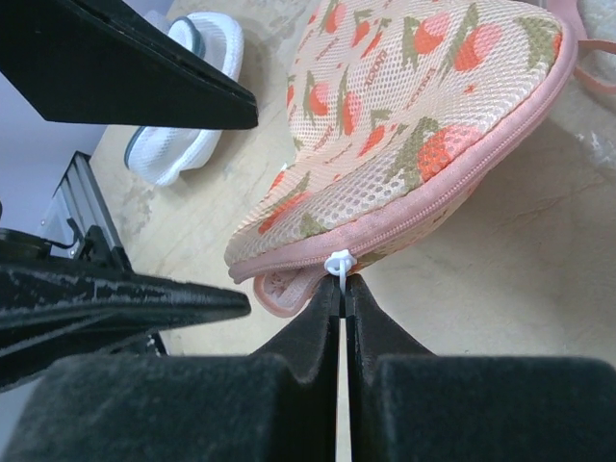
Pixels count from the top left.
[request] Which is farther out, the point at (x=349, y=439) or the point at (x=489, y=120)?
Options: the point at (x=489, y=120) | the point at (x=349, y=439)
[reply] the point at (x=489, y=120)
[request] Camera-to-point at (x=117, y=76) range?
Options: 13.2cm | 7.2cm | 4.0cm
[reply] 13.2cm
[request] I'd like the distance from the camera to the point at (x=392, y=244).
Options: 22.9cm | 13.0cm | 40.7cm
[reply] 13.0cm
